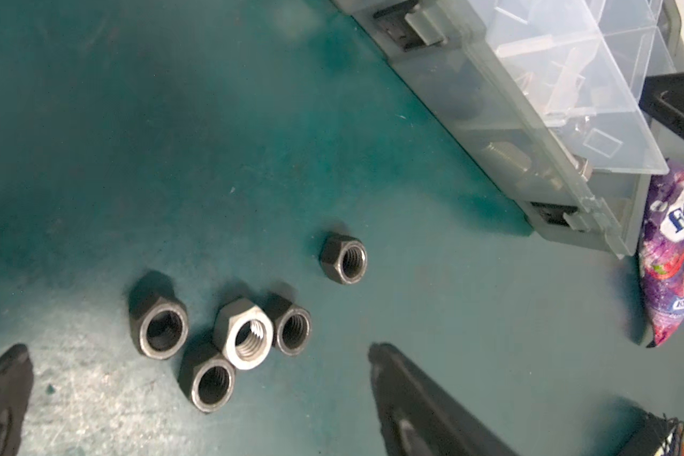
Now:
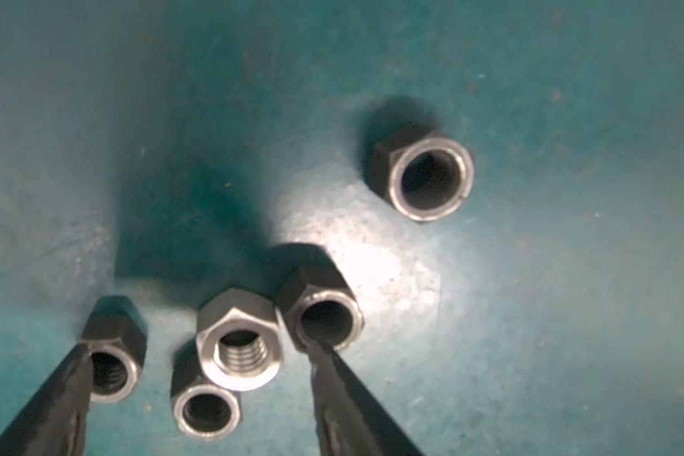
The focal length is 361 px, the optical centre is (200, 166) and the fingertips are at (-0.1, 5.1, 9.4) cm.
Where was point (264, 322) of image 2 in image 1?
[269, 320]
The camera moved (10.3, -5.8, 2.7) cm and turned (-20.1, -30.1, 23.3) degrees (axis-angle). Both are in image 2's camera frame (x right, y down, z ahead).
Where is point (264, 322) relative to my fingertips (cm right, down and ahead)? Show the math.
In image 1: (269, 320)
Lens distortion: small
Without the rotation = (269, 320) rotated by (20.1, 30.1, -23.3) degrees = (542, 118)
Parallax in x = 542 - 264 = 278 px
Pixels from centre = 542 - 200 = 342 px
Depth = (focal length × move right - pixels from centre × move ahead) / parallax = (361 × 10.3 - 342 × 2.7) / 278 = (3718.3 - 923.4) / 278 = 2794.9 / 278 = 10.1 cm
Right of the camera ≈ 1.8 cm
Down from the camera ≈ 4.1 cm
From the fingertips = (right, down, depth) - fingertips = (1.8, 4.1, 10.1) - (-0.1, 5.1, 9.4) = (1.9, -1.0, 0.7) cm
Between the fingers? maybe
